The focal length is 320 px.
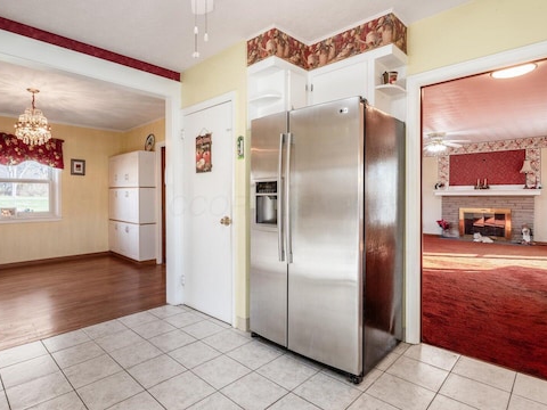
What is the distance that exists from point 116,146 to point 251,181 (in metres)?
4.87

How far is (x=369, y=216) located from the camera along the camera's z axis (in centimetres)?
221

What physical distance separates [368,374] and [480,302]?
2211mm

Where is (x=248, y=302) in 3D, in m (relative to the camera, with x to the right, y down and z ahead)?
(-0.23, 0.87, 2.87)

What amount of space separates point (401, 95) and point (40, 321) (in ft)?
12.6

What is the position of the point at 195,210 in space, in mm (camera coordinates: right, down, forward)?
(-841, 54, 3337)

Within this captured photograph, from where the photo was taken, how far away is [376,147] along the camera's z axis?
2.27 meters

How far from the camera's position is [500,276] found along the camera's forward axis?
196 inches

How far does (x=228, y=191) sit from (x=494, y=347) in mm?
2477

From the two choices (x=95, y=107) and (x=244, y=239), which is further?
(x=95, y=107)

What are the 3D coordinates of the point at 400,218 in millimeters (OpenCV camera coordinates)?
(991, 103, 2663)

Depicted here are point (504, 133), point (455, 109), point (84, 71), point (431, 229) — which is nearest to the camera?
point (84, 71)

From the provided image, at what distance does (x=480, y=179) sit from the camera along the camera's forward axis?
8915 mm

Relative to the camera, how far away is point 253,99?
9.06 ft

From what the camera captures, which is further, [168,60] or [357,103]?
[168,60]

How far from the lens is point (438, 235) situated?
382 inches

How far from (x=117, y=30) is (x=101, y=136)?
4.08 metres

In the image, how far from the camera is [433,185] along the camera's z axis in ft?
31.6

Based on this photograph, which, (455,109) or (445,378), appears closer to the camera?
(445,378)

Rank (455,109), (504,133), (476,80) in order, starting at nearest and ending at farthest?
(476,80) < (455,109) < (504,133)

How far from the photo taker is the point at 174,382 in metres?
2.02

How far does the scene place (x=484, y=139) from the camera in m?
8.44

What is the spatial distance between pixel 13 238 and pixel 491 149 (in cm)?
1077
